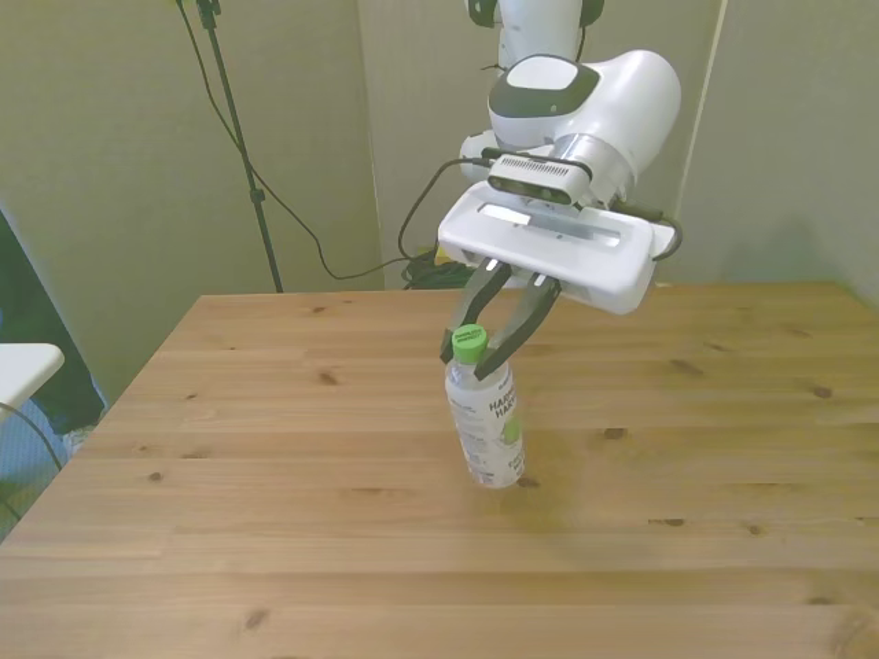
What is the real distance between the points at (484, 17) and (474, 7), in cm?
2.0
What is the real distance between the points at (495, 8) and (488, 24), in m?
0.032
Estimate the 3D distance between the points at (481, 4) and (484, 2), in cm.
0.7
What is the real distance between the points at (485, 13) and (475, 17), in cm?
2.0
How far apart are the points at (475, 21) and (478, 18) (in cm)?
1.1
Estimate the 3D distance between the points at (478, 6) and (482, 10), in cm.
0.8
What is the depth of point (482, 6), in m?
0.792
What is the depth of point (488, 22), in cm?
82.1
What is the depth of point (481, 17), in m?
0.812
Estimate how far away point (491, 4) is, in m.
0.786
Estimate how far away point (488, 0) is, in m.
0.779
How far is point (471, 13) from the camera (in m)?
0.815
